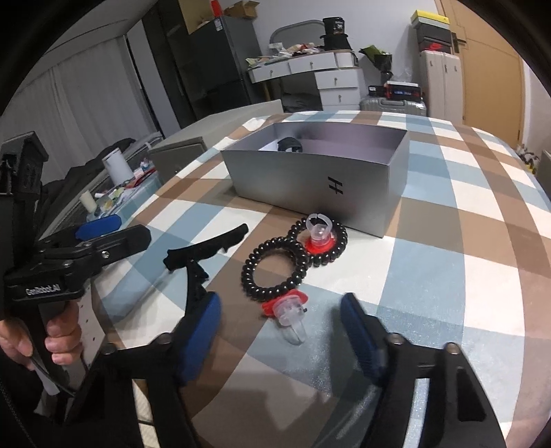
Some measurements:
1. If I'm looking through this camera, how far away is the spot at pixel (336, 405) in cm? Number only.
8.5
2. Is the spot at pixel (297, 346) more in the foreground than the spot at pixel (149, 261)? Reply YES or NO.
YES
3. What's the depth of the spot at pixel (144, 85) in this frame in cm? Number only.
197.8
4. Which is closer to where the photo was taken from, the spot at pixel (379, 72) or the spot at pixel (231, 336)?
spot at pixel (231, 336)
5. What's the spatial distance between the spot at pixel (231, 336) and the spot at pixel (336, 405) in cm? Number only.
8.1
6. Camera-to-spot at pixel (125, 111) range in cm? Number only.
204.2
